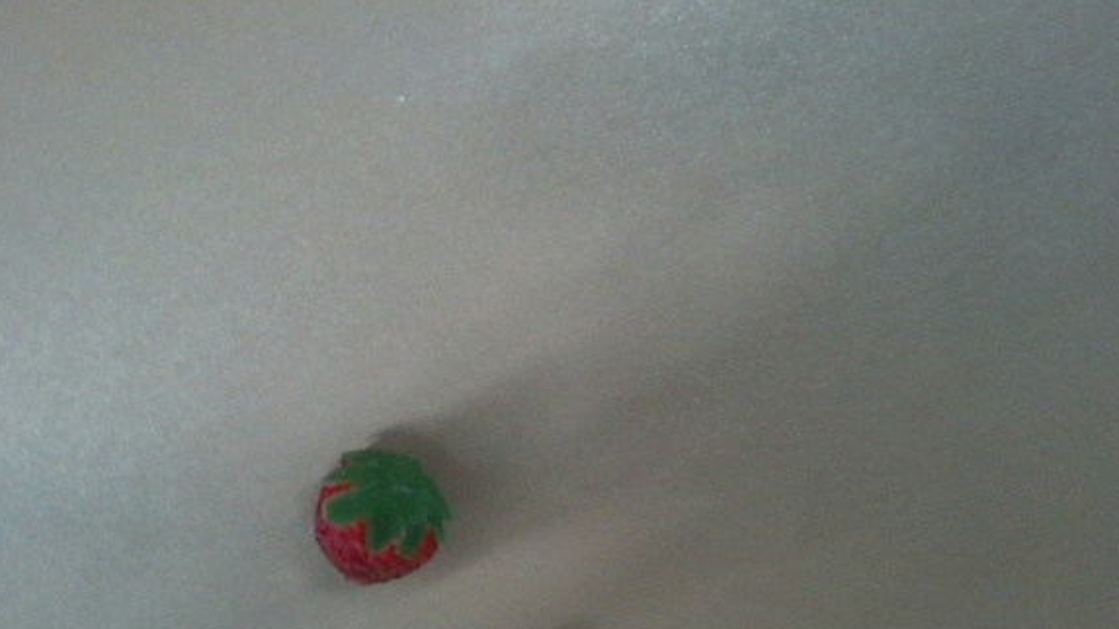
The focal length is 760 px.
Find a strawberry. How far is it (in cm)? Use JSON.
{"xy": [381, 516], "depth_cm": 16.4}
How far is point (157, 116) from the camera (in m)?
0.168
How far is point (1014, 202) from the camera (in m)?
0.181
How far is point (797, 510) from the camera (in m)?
0.197
